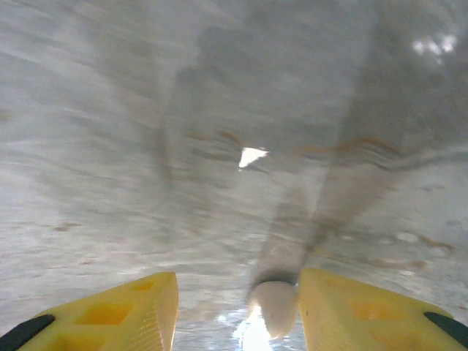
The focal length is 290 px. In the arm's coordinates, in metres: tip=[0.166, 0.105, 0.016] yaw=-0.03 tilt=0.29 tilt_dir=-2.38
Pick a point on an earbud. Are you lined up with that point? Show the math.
Earbud: pixel (274, 303)
Going straight down, the gripper lands at: (242, 261)
Error right in the image ≈ 0.012 m
Error up in the image ≈ -0.012 m
Image right, in the arm's axes = (cos(yaw), sin(yaw)) = (cos(-0.03), sin(-0.03)) = (1.000, -0.030)
Image up, in the arm's axes = (-sin(yaw), cos(yaw)) = (0.030, 1.000)
Move = error right × image right + error up × image up = 0.012 × (1.000, -0.030) + (-0.012) × (0.030, 1.000) = (0.012, -0.012) m
Goal = tip + move = (0.166, 0.105) + (0.012, -0.012) = (0.178, 0.093) m
Distance to move = √(0.012² + (-0.012)²) = 0.017 m
Lined up (within 0.02 m)? 0.017 < 0.02, so yes
